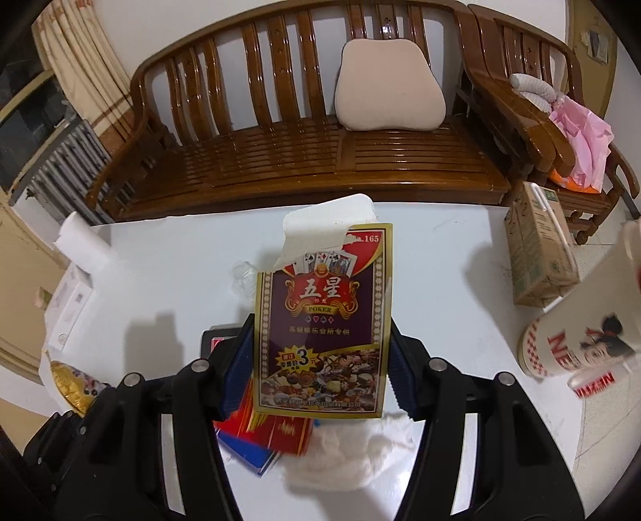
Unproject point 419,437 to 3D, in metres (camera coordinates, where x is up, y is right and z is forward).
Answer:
(-0.171, 0.094, 0.174)

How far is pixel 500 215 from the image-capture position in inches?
11.20

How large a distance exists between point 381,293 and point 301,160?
0.759 meters

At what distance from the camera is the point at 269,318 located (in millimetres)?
101

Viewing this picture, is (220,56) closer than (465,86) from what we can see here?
No

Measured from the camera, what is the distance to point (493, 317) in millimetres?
219

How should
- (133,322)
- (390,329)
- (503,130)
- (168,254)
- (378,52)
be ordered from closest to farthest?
(390,329)
(133,322)
(168,254)
(503,130)
(378,52)

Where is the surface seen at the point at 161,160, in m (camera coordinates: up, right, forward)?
(0.541, -0.886, 1.084)

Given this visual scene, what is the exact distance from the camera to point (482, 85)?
0.544m

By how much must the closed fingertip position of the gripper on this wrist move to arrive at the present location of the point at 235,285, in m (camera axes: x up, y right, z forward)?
(0.000, -0.109, 0.170)

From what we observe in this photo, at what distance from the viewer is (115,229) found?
17.15 inches

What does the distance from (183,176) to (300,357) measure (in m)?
1.063

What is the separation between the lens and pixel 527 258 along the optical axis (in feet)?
0.655

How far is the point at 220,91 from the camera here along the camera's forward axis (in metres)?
0.913

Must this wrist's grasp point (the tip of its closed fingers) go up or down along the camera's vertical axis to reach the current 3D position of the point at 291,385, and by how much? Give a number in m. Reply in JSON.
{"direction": "down", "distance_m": 0.018}

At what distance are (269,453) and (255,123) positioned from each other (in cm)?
123.4

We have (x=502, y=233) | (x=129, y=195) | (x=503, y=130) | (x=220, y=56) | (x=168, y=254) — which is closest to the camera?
(x=502, y=233)

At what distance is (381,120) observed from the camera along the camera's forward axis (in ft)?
2.533

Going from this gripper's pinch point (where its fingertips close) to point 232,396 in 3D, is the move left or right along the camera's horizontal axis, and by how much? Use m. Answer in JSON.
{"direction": "left", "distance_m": 0.032}

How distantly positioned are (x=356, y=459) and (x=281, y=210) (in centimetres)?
33.2

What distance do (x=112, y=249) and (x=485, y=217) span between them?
700 mm

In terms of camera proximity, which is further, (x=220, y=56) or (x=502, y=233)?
(x=220, y=56)

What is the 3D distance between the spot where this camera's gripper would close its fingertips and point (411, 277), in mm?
171

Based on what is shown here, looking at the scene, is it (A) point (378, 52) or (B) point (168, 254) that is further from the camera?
(A) point (378, 52)

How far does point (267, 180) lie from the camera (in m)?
0.734

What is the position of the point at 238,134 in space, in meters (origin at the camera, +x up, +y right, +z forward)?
(0.574, -0.384, 1.001)

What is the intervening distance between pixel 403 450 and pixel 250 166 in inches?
34.64
